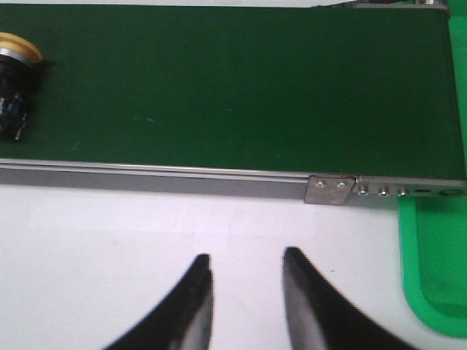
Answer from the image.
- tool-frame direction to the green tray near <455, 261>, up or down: down
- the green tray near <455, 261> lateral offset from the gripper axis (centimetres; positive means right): 16.7
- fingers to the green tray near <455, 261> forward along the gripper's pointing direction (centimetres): 16.3
